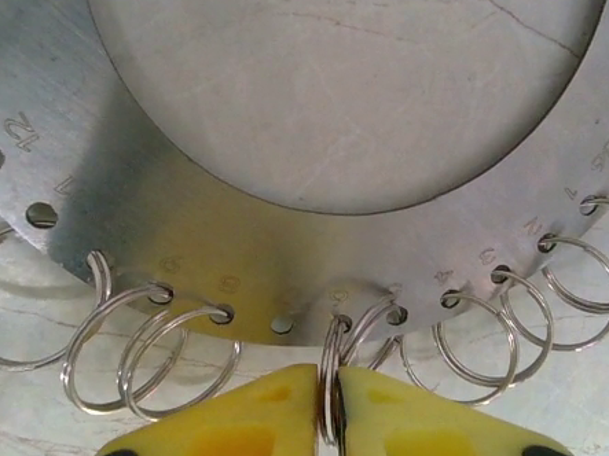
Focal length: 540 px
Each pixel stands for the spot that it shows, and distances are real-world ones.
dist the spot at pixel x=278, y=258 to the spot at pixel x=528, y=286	0.051m
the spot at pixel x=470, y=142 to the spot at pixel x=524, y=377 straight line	0.049m
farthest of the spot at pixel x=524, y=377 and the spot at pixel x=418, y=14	the spot at pixel x=524, y=377
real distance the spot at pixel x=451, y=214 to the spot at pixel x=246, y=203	0.039m
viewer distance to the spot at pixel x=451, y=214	0.102m
